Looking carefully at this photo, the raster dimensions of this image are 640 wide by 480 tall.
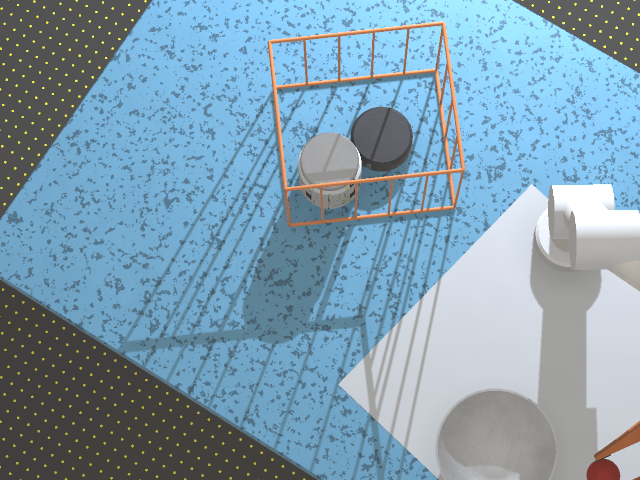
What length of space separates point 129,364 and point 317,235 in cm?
71.8

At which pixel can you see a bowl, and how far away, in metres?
(496,439), 2.332 metres

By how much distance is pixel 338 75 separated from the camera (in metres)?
2.43

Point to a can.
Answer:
(382, 138)

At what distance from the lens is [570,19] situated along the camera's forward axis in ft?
10.35

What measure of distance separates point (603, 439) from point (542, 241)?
27.5 centimetres

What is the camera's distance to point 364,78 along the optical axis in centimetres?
245.6

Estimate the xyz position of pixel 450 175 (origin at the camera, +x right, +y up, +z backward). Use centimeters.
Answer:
(17.9, 8.9, -242.0)

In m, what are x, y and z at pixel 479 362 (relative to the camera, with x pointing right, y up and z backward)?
(0.214, -0.164, -2.361)

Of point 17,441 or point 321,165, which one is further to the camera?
point 17,441

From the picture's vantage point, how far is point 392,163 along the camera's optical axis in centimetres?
239.8

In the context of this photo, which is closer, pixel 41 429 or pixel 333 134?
pixel 333 134

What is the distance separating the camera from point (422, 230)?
2407mm

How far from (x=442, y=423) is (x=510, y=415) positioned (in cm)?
9.9

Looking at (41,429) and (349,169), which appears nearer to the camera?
(349,169)

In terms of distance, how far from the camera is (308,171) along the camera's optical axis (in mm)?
2329

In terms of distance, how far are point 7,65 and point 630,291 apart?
4.255 feet

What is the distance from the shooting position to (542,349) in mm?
2365

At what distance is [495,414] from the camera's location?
2334mm
